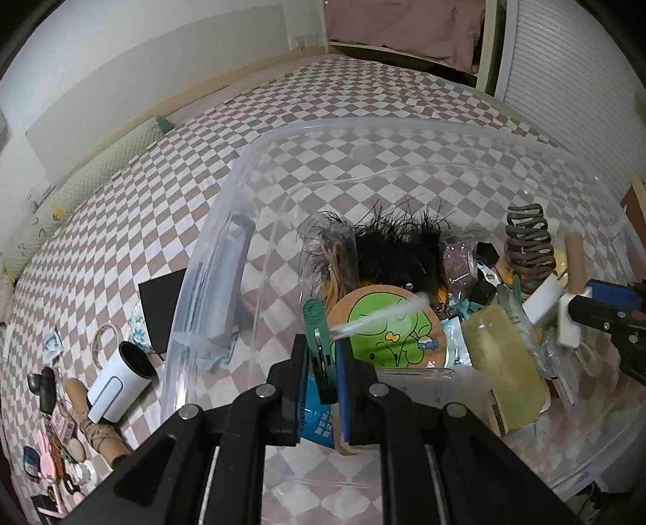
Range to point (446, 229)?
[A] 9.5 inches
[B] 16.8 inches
A
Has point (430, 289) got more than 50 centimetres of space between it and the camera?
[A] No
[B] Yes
A
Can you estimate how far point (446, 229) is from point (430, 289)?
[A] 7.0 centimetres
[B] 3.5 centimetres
A
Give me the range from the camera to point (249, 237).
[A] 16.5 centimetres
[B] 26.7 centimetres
A
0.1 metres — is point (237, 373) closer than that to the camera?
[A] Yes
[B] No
B
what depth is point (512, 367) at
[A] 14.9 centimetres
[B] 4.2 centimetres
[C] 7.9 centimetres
A
